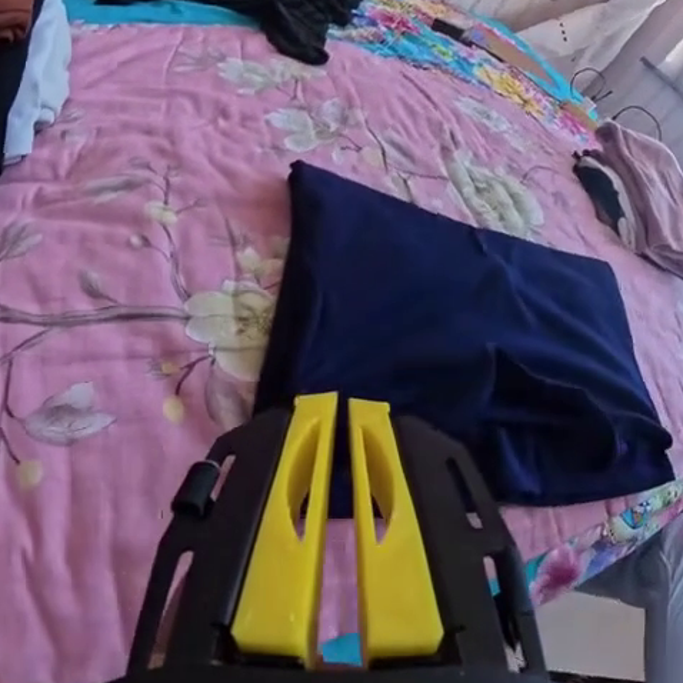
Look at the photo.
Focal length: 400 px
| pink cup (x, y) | Can't see any pink cup. |
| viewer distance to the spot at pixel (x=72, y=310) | 254 mm. |
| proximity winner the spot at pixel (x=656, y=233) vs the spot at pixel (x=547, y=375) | The spot at pixel (x=547, y=375). |
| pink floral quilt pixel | (x=87, y=267) |
